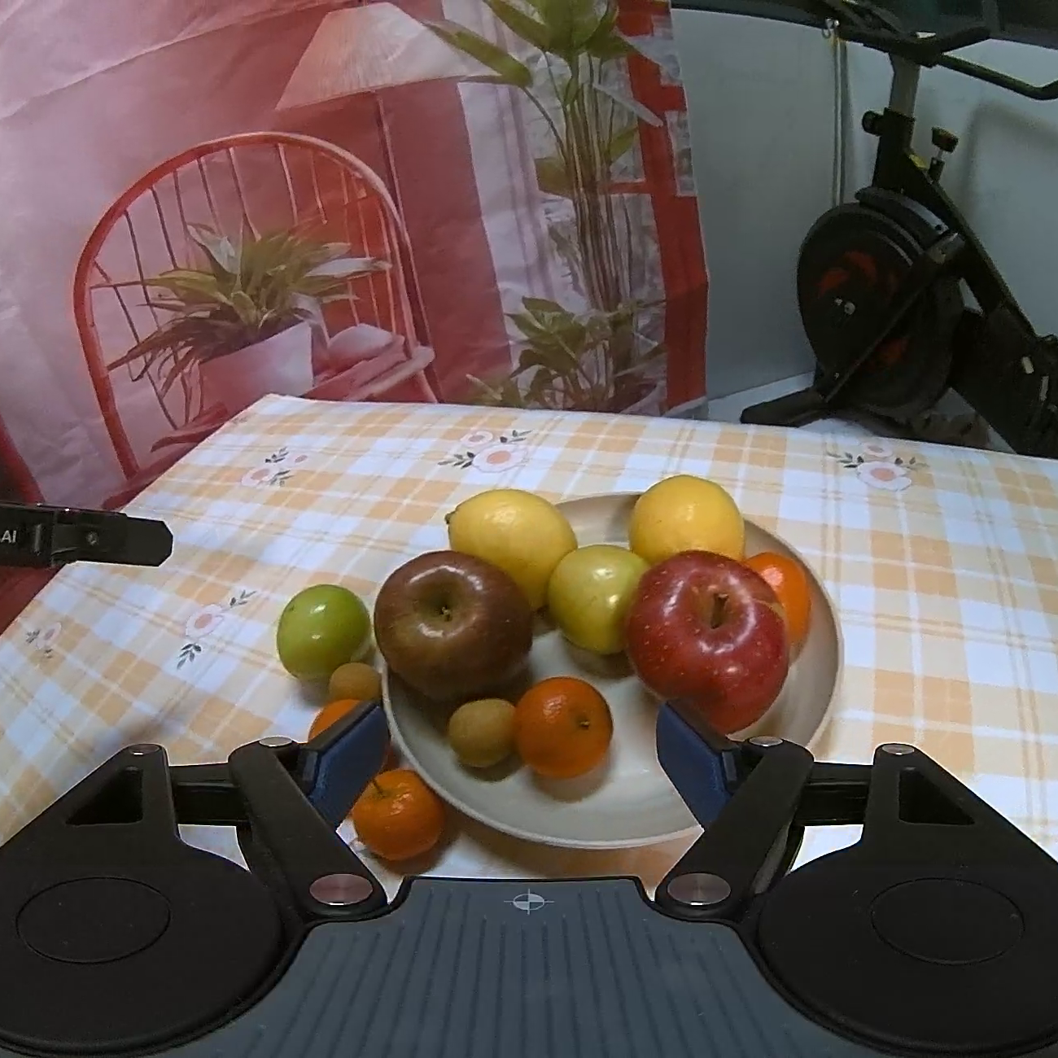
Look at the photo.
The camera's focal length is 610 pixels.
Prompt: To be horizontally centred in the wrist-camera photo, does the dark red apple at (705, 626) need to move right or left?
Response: left

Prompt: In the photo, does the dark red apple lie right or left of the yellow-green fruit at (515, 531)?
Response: right

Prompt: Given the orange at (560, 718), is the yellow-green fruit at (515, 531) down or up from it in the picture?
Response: up

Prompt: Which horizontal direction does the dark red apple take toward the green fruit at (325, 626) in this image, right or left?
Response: left

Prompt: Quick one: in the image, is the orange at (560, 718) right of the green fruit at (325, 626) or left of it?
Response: right

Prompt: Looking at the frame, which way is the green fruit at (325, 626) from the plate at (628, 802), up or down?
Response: up

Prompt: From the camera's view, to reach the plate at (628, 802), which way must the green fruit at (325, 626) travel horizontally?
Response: right

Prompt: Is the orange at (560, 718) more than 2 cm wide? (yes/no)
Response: Yes.

